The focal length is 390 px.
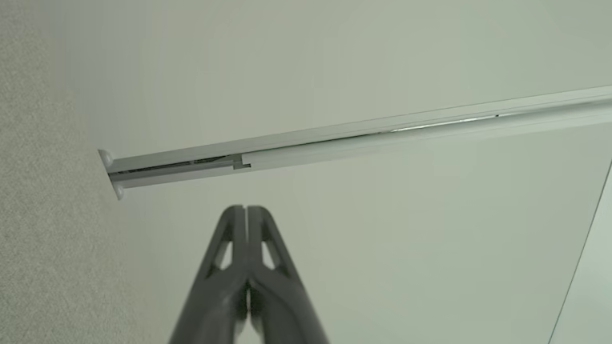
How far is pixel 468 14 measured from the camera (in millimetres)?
707

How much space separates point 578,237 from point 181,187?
0.944 metres

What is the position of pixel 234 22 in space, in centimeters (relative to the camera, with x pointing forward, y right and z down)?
(64.2, -11.8, -24.5)

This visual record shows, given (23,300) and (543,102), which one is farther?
(543,102)

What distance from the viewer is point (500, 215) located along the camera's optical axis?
93.3 centimetres

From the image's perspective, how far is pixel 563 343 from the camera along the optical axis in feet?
3.919

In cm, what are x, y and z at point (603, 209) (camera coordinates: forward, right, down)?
(95.0, 66.7, 8.5)

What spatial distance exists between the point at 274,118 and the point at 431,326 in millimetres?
743

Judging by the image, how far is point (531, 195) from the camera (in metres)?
0.919

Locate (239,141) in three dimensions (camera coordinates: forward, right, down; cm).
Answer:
(74.7, -12.9, -5.9)

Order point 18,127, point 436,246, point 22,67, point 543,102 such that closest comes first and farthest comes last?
point 18,127
point 22,67
point 543,102
point 436,246

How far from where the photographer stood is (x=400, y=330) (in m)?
1.079

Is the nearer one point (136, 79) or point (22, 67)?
point (22, 67)

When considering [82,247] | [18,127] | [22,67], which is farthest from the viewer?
[82,247]

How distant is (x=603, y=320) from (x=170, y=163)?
125.5 cm

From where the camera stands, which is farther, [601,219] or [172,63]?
[601,219]

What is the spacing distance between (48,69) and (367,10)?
516 millimetres

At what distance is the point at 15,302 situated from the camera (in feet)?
0.667

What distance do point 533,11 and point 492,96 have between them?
0.154m

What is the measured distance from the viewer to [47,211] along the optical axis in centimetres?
25.5

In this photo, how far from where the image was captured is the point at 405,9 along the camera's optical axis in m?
0.684

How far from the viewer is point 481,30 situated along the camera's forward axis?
2.380 feet

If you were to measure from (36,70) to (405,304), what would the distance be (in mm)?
980
